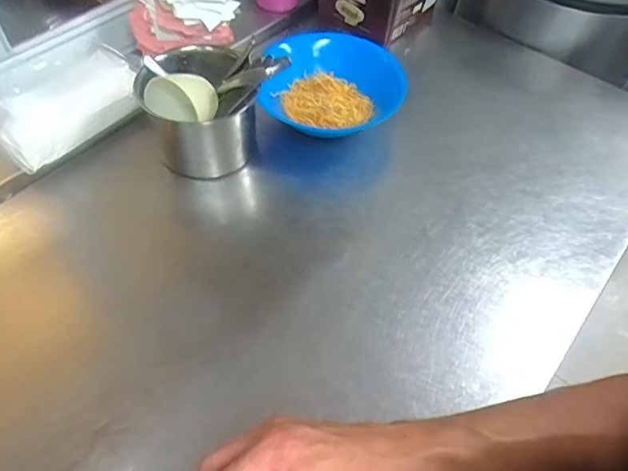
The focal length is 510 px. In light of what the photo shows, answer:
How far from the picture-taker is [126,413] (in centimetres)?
52.0

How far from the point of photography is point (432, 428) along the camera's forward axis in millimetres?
344

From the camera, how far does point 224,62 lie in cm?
71.0

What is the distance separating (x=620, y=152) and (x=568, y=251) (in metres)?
0.26

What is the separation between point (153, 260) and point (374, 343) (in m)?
0.32

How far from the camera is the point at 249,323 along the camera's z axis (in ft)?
1.86

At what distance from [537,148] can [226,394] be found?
0.59m

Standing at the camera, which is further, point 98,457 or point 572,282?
point 572,282

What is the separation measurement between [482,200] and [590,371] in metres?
1.32

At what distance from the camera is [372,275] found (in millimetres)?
624

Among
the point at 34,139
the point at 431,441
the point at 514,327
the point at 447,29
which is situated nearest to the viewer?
the point at 431,441

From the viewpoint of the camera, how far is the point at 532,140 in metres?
0.80

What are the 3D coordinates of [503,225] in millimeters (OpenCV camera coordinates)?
(252, -14, 683)

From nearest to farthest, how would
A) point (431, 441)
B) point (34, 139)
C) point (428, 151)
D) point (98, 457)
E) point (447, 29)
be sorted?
point (431, 441) < point (98, 457) < point (34, 139) < point (428, 151) < point (447, 29)

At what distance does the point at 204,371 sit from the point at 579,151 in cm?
64.1

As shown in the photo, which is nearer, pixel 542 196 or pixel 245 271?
pixel 245 271

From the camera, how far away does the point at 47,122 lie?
65.9cm

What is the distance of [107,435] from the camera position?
508 mm

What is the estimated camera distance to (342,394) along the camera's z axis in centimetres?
53.4

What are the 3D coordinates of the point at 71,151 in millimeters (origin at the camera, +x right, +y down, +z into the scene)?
(-330, -115, 699)

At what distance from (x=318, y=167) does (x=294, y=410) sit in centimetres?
34.9

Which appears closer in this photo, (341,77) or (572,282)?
(572,282)

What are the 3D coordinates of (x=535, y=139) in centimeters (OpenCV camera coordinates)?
(34.8, -15.1, 80.7)
